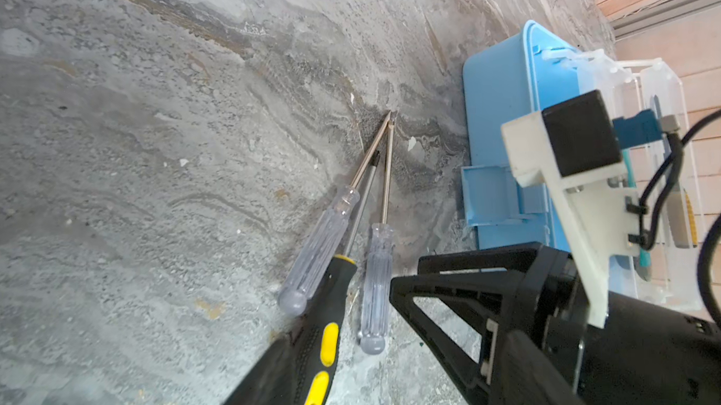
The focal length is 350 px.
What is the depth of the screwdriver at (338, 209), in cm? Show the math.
Actual size ≈ 14.1 cm
Edge pixels: (286, 313), (388, 112)
Size in the image = sqrt((388 - 286)^2 + (313 - 112)^2) = 225 px
Depth = focal length * actual size / size in the image = 350 * 14.1 / 225 = 21.9 cm
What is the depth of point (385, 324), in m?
0.240
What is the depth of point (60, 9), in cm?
14.8
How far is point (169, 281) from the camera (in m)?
0.161
